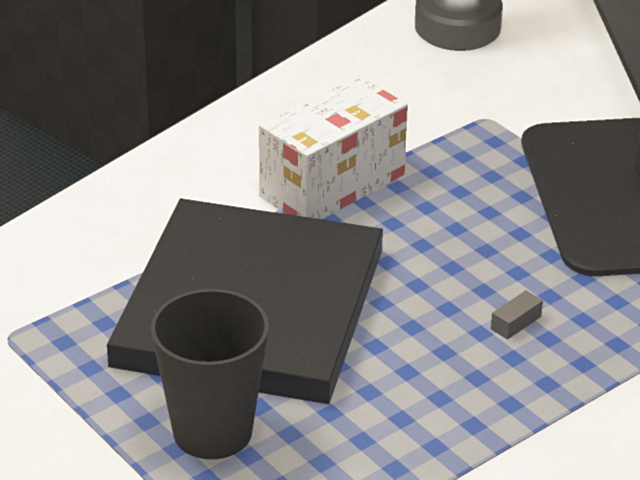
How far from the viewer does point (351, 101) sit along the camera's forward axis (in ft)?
5.50

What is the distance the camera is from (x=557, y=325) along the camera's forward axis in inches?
61.38

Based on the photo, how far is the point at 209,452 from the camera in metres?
1.42

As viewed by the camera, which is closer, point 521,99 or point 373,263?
point 373,263

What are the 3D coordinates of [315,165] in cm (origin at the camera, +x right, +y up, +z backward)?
(-0.4, 6.3, -162.5)

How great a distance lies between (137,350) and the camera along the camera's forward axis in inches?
58.71

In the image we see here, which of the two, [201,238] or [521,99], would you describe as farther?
[521,99]

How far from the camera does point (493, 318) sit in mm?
1545

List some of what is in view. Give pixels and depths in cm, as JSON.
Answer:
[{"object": "block", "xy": [516, 314], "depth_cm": 154.2}, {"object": "box", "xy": [270, 269], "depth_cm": 157.1}]

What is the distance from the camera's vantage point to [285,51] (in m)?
3.07

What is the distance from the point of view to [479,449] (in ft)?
4.73

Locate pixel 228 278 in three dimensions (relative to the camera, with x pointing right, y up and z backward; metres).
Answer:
(-0.074, -0.031, -1.561)

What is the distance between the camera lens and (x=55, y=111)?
3124 mm

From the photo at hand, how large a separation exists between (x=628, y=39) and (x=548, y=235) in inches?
7.32

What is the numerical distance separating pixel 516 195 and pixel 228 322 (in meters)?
0.37

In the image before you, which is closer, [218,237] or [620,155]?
[218,237]

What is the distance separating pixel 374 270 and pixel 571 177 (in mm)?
219

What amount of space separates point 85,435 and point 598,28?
0.75 m
